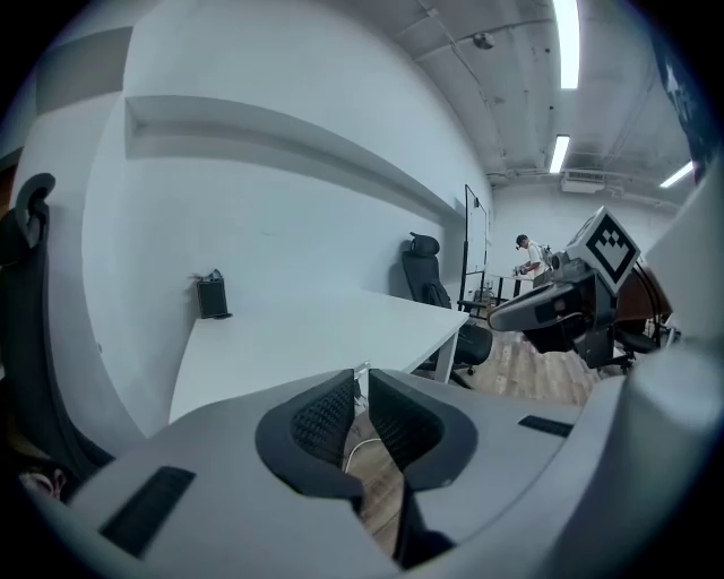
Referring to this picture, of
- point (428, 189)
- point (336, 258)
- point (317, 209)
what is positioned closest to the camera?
point (317, 209)

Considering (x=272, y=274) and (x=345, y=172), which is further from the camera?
(x=345, y=172)

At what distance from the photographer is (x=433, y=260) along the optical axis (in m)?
1.49

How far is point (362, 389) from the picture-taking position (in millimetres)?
246

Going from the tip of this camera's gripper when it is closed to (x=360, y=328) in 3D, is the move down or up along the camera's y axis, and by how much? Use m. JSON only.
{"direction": "down", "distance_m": 0.063}

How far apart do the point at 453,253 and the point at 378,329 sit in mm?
2177

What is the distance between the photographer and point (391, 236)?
4.093 feet

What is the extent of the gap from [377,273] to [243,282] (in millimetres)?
819

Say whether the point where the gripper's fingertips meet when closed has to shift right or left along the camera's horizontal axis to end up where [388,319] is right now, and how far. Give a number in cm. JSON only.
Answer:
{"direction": "right", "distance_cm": 7.9}

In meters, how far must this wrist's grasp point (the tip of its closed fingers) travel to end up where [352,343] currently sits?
0.30

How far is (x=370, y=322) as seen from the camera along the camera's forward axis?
0.53 meters

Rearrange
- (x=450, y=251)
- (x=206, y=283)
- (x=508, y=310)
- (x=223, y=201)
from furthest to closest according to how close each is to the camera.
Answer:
(x=450, y=251)
(x=223, y=201)
(x=206, y=283)
(x=508, y=310)

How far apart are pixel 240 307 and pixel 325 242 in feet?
1.67

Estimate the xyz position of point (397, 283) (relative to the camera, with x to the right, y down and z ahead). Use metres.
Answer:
(0.283, -0.042, 1.374)

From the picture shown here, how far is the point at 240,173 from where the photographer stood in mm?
528

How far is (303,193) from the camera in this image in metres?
0.74

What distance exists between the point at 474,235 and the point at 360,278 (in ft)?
5.58

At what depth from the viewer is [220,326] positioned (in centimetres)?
43.8

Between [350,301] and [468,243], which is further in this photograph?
[468,243]

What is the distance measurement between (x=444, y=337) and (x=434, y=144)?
183.3 centimetres

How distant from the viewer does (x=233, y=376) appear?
24.1 centimetres

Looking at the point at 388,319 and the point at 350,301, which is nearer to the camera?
the point at 388,319

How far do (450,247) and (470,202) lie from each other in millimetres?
638

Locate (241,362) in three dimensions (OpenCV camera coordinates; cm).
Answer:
(-24.4, 14.9, 28.6)

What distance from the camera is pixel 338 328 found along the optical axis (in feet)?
1.59

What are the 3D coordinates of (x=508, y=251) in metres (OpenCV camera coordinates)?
(4.037, -1.025, 3.846)

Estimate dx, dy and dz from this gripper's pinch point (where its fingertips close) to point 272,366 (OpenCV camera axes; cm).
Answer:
(-18.0, 9.6, 17.5)
